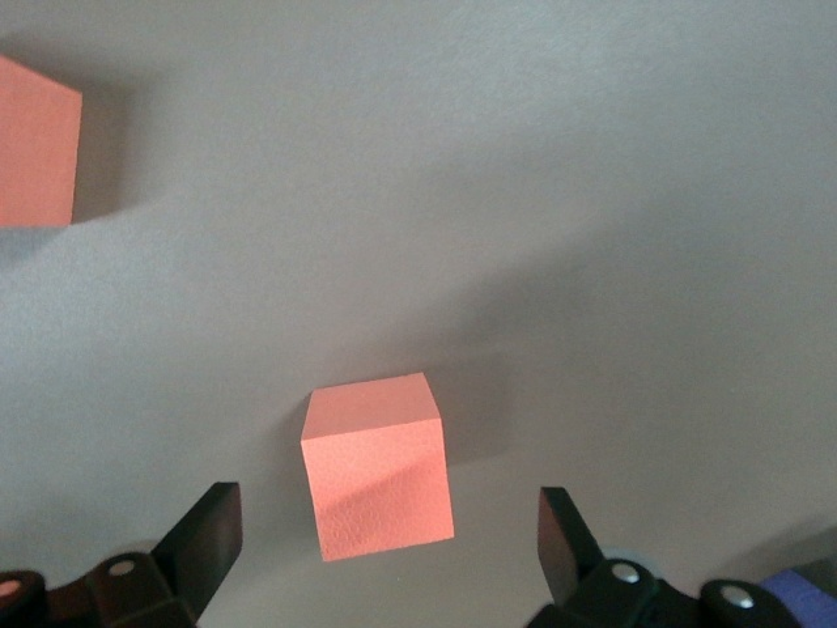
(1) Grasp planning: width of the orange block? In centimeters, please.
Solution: 5.9 centimeters
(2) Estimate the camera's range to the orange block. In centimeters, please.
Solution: 21.5 centimeters
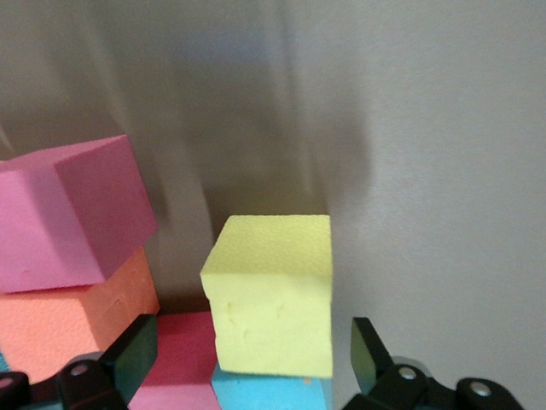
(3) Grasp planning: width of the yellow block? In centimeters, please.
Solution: 5.6 centimeters
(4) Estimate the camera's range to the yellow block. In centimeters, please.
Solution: 14.5 centimeters
